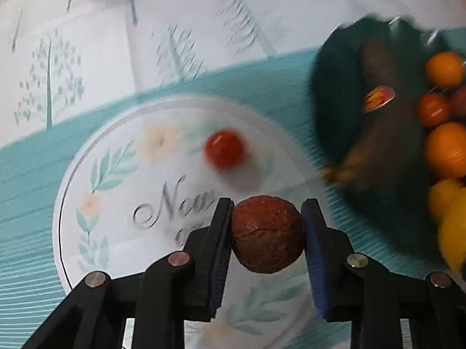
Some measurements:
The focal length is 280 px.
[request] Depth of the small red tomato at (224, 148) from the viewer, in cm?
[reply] 17.7 centimeters.
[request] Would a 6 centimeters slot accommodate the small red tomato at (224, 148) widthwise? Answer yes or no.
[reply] Yes.
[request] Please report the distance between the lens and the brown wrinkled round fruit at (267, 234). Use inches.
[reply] 3.9 inches.
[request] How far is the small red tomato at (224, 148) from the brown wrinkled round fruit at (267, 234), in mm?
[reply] 87 millimeters.
